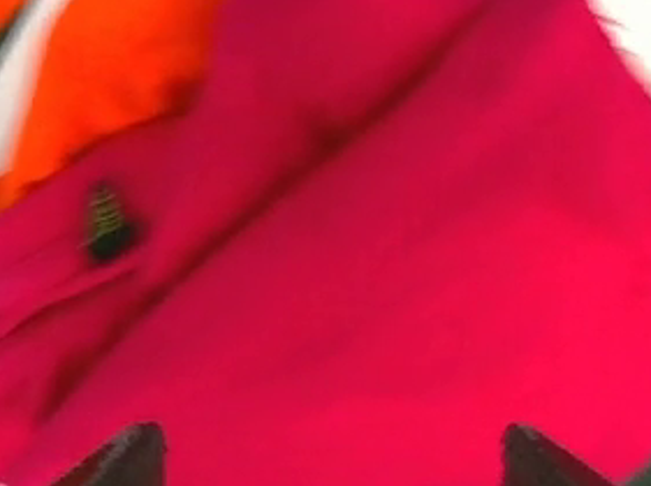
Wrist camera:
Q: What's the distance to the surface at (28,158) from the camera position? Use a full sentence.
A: In camera coordinates, the surface at (28,158) has a depth of 27.0 centimetres.
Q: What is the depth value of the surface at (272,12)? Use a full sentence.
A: The depth of the surface at (272,12) is 22.6 centimetres.
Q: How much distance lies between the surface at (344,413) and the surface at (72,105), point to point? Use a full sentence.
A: The distance of the surface at (344,413) from the surface at (72,105) is about 11.6 centimetres.
